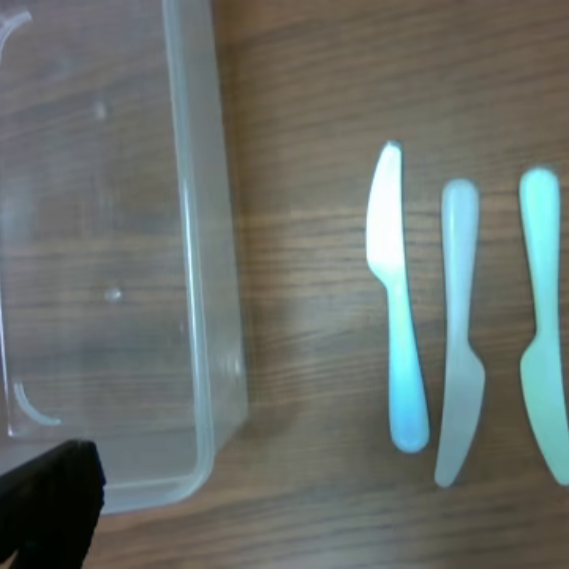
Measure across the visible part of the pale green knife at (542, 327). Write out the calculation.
Real size ≈ 17.1 cm
Edge pixels: (533, 170), (551, 473)
Size in pixels = √((551 - 533)² + (473 - 170)²) = 304 px
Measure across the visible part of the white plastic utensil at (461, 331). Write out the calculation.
Real size ≈ 16.7 cm
Edge pixels: (458, 472), (466, 181)
Size in pixels = √((466 - 458)² + (472 - 181)²) = 291 px
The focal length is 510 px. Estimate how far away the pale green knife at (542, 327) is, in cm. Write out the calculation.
Distance from the camera = focal length · real size / size in pixels = 510 · 17.1 / 304 = 28.7 cm
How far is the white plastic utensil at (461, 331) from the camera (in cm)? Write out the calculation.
Distance from the camera = focal length · real size / size in pixels = 510 · 16.7 / 291 = 29.3 cm
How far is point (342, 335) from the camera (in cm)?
30.4
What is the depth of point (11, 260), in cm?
33.4
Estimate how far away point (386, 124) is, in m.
0.308
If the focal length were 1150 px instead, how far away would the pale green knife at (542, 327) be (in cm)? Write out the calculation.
Distance from the camera = focal length · real size / size in pixels = 1150 · 17.1 / 304 = 64.7 cm
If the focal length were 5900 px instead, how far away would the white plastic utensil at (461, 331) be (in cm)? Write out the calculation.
Distance from the camera = focal length · real size / size in pixels = 5900 · 16.7 / 291 = 338.6 cm
